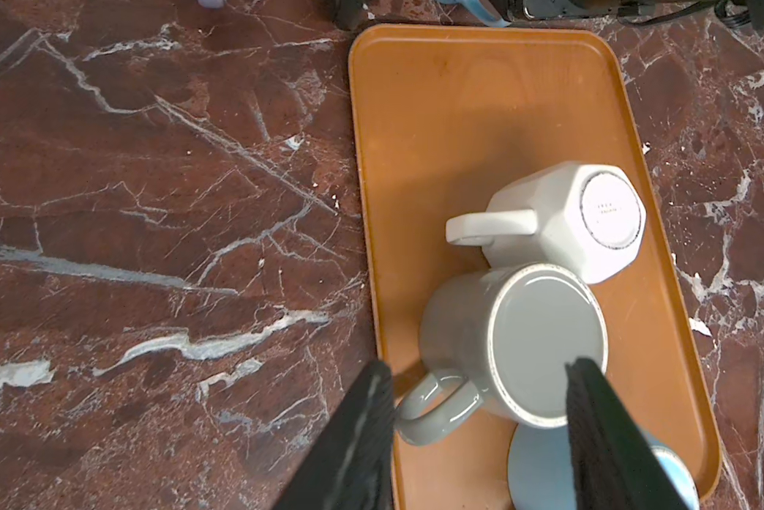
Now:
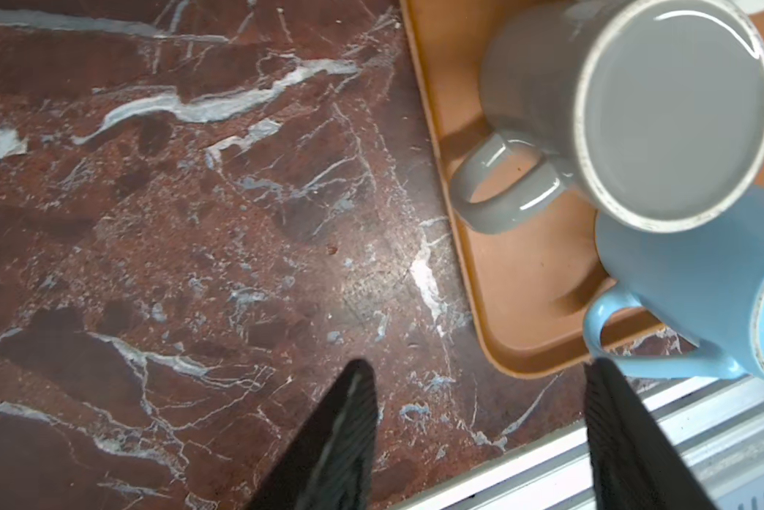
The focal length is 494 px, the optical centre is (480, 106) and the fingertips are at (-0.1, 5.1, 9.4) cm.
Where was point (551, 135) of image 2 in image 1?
[472, 364]
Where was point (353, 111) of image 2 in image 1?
[321, 353]
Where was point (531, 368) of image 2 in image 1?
out of view
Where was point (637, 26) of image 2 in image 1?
[521, 285]
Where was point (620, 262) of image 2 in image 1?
[528, 498]
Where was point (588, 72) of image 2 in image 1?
[494, 313]
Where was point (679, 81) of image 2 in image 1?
[548, 321]
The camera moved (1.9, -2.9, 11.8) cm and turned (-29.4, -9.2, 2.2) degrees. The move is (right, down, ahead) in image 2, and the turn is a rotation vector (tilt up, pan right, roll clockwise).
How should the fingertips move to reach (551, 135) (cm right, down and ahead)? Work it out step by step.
Match in image 1: (472, 364)
Lens distortion: small, but non-square pixels can throw off triangulation
Estimated depth ≈ 16.8 cm
Right of the camera = (x - centre x) * depth / focal length = (551 - 480) * 16.8 / 494 = 2.4 cm
Down from the camera = (y - centre y) * depth / focal length = (135 - 106) * 16.8 / 494 = 1.0 cm
From the fingertips = (right, down, depth) - fingertips = (2.4, 1.0, 16.8) - (-0.1, 5.1, 9.4) = (2.5, -4.1, 7.4) cm
Between the fingers? no
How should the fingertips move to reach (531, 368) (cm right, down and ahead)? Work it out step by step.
Match in image 1: out of view, so can't triangulate
Estimated depth ≈ 28.0 cm
Right of the camera ≈ 2.9 cm
Down from the camera ≈ 13.9 cm
From the fingertips = (right, down, depth) - fingertips = (2.9, 13.9, 28.0) - (-0.1, 5.1, 9.4) = (3.0, 8.8, 18.6) cm
Between the fingers? no
